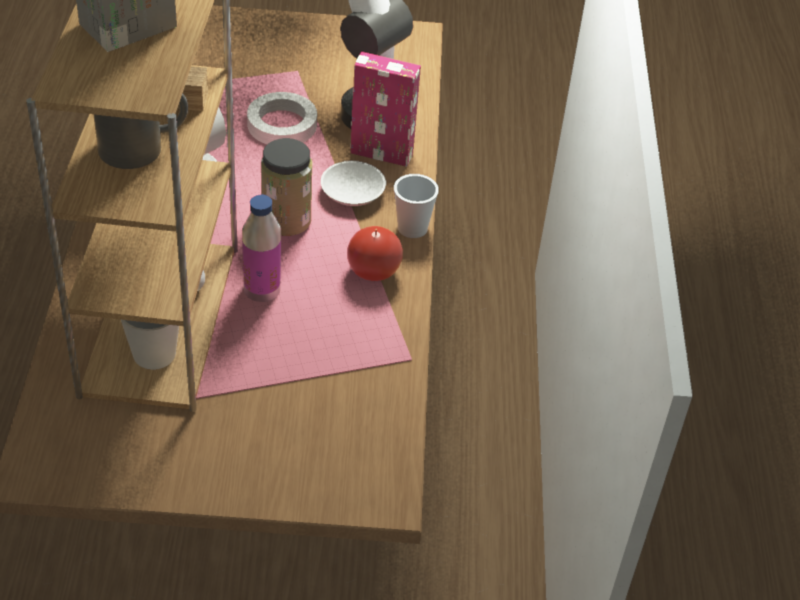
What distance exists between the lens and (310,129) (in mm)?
2177

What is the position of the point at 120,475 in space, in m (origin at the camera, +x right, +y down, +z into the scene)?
(-0.351, 0.220, 1.701)

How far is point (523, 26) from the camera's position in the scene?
139.76 inches

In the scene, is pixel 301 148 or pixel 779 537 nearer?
pixel 301 148

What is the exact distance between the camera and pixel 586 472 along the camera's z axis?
2000mm

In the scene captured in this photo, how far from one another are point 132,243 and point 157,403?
0.212 m

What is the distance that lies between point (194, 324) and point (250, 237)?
0.147m

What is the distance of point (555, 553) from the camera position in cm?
226.2

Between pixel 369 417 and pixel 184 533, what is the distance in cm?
72.5

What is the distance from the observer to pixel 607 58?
2.102m

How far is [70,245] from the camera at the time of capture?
198.5 centimetres

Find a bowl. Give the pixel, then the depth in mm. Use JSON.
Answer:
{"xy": [353, 183], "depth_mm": 2111}

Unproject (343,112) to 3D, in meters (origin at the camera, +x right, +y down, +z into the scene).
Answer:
(-0.092, -0.305, 2.207)

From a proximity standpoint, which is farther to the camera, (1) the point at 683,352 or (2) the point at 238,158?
(2) the point at 238,158

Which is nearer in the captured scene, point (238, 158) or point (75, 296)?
point (75, 296)

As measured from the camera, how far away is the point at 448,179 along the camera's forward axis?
3.098 metres

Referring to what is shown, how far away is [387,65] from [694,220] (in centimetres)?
122.1

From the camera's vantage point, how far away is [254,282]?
189.9 centimetres

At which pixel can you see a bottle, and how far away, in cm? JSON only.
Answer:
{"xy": [261, 251], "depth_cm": 185.5}
